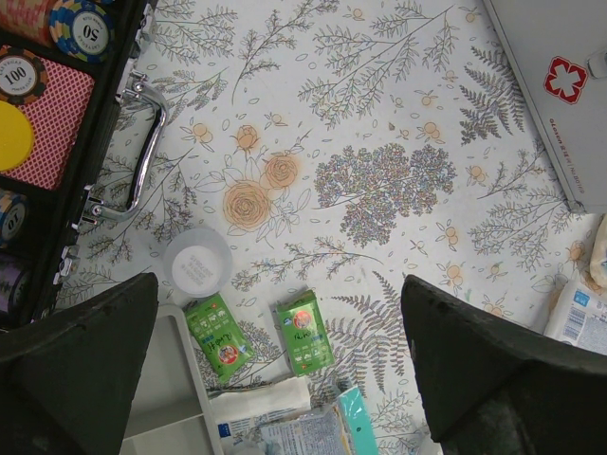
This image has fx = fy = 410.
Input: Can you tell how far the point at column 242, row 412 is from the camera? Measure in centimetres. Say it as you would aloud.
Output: thirty-three centimetres
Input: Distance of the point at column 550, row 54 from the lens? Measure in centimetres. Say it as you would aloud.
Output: thirty-six centimetres
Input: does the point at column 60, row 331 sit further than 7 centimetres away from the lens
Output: yes
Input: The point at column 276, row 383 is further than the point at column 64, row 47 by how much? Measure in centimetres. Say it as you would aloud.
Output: six centimetres
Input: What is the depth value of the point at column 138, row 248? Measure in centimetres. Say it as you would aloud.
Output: thirty-two centimetres
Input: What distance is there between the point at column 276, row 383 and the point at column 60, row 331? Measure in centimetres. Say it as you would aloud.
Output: twenty-eight centimetres
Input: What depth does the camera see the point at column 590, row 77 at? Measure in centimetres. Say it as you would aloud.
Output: thirty-four centimetres
